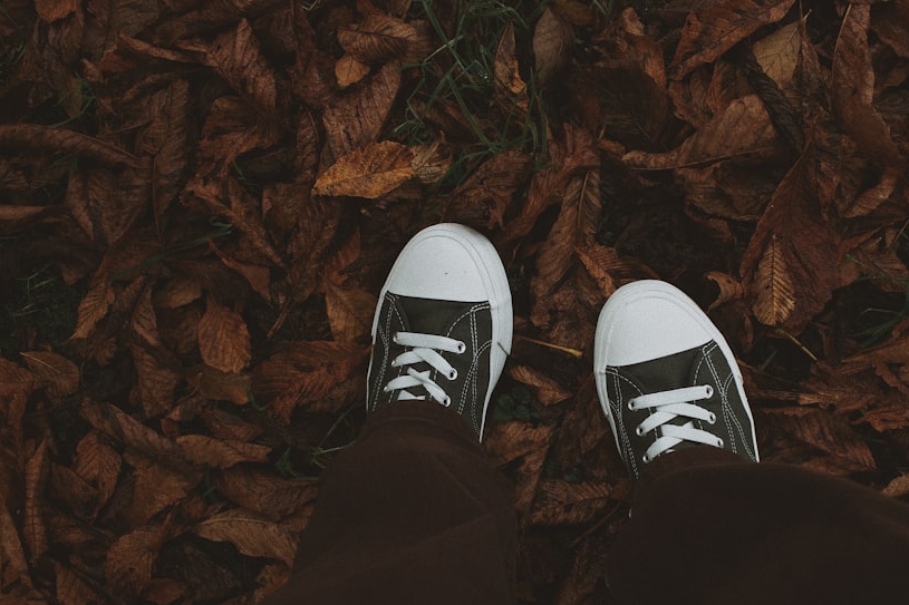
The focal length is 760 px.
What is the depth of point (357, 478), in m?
0.45
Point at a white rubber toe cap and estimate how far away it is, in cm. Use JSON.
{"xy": [648, 324], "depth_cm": 57.1}
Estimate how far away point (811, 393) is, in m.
0.56
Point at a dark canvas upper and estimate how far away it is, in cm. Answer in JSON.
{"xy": [673, 379], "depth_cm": 59.2}
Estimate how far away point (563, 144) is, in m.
0.55
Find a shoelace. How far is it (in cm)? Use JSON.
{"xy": [670, 412], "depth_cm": 58.1}
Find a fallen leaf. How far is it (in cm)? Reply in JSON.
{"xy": [792, 253], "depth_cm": 54.0}
